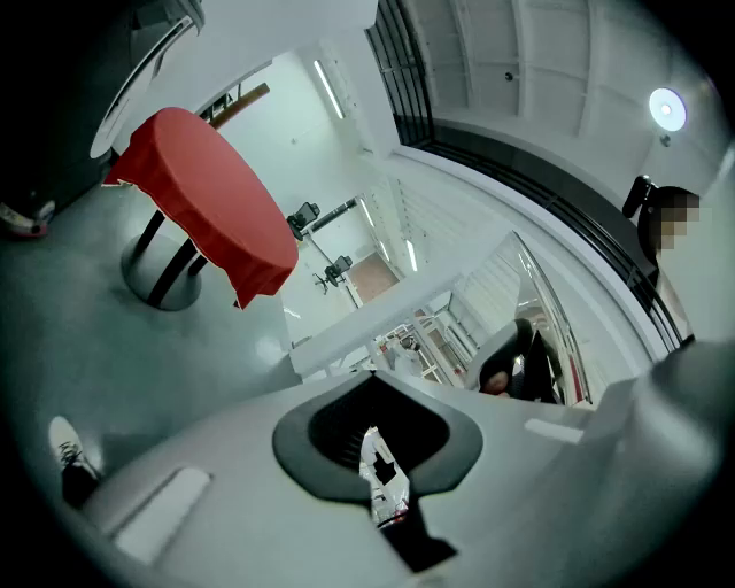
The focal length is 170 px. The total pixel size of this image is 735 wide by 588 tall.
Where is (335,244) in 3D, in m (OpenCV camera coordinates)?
(-1.113, -1.579, 5.648)

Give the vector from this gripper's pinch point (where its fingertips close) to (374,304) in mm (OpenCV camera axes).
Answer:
(39, 59, 1280)

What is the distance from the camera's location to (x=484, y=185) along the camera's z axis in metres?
1.528

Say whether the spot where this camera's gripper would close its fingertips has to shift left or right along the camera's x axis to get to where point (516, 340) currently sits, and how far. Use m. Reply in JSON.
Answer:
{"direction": "right", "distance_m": 0.113}

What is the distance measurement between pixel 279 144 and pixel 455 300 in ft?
13.098

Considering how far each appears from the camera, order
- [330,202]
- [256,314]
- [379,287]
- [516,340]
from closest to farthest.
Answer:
[516,340] < [256,314] < [330,202] < [379,287]

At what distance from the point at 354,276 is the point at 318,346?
16.542 feet

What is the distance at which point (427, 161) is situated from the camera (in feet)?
6.754

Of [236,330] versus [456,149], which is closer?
[236,330]

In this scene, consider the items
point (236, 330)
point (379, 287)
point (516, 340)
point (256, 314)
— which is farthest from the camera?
point (379, 287)

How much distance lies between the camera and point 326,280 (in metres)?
4.932

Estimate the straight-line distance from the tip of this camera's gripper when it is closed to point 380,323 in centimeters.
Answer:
121.5

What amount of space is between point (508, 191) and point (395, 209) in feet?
8.206

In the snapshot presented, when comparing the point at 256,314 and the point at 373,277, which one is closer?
the point at 256,314

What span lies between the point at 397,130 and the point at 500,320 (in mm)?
3760

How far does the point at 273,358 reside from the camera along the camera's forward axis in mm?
1229

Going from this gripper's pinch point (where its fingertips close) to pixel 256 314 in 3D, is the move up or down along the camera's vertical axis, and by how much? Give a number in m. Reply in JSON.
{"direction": "down", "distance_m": 0.149}

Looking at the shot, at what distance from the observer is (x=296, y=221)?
3.565 m

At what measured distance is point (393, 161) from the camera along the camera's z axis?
8.183 feet

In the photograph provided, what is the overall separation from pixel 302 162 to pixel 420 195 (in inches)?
99.21

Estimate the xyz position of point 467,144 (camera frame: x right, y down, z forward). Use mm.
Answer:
(1692, -2522, 2201)

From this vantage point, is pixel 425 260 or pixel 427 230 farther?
pixel 425 260

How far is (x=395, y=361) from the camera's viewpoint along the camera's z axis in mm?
1384

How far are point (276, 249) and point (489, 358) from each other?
2.573 feet

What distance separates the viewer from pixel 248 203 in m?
0.634

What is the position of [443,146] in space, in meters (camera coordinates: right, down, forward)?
(1.424, -2.764, 2.592)

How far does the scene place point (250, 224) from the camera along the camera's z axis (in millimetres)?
566
